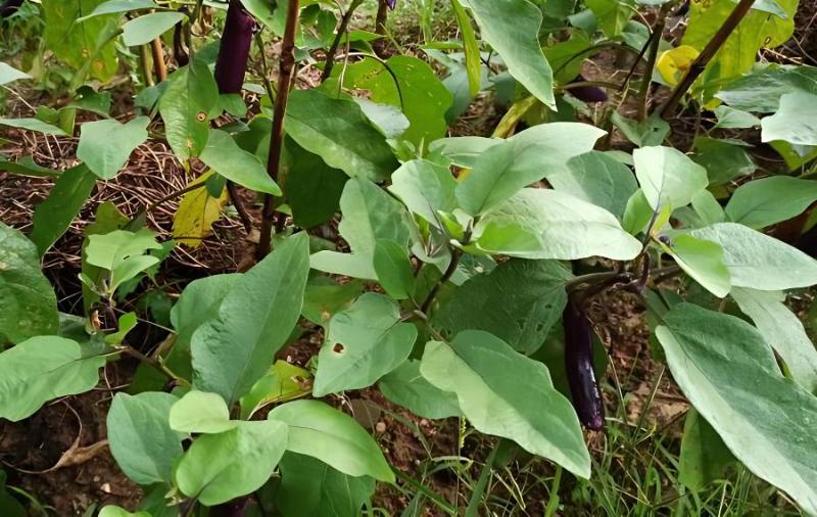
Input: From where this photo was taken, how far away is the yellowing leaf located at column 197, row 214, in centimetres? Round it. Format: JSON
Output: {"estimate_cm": 141}
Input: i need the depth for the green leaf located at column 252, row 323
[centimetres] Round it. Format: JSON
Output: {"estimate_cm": 90}
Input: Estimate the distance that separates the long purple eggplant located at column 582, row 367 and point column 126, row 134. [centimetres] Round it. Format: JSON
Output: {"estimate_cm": 51}
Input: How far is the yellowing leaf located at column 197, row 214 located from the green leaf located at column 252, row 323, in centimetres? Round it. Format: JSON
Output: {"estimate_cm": 54}
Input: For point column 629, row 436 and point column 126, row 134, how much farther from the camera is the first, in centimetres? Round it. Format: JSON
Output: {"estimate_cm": 37}
